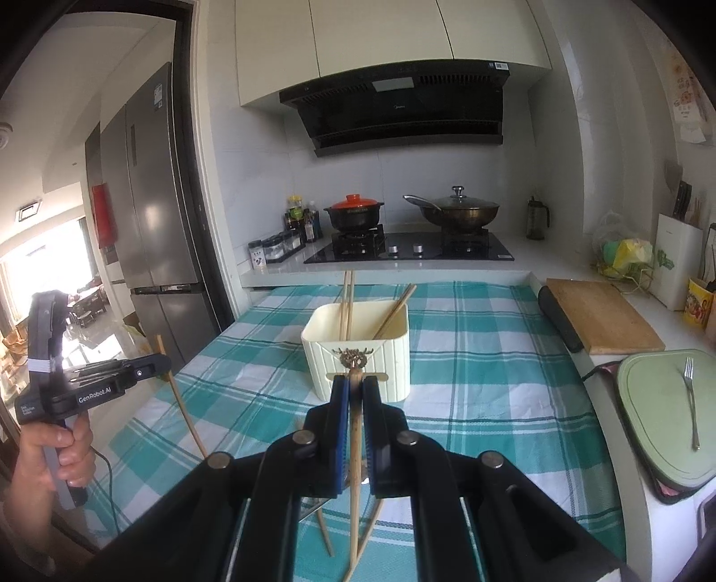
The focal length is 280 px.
What is the true 3D distance from the surface at (308, 405) to the surface at (186, 219)?
Options: 0.890 meters | 0.439 meters
0.890 meters
Between the surface at (449, 293) and the surface at (308, 405), which is at greater depth?
Options: the surface at (308, 405) | the surface at (449, 293)
the surface at (449, 293)
Compared with the surface at (570, 194), is the surface at (143, 314) closer to the camera?
Options: Yes | No
No
How far is the surface at (449, 293) to the surface at (570, 194)?
Options: 0.359 meters | 0.621 meters
0.621 meters
What's the distance to the surface at (186, 219) from the camera position?
Options: 0.461 meters | 0.888 meters
0.888 meters
